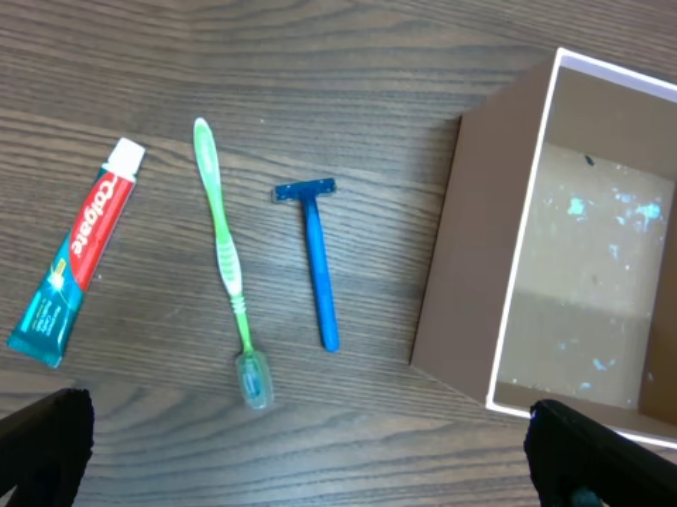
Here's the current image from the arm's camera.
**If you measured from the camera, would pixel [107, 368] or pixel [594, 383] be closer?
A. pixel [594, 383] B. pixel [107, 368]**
B

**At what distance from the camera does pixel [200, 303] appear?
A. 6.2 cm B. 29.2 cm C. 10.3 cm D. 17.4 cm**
B

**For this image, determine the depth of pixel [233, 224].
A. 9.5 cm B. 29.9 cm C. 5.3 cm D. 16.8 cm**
B

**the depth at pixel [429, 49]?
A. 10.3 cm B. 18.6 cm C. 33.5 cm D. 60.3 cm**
C

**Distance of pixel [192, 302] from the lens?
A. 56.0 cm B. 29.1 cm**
B

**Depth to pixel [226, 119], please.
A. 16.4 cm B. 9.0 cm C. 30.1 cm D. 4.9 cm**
C

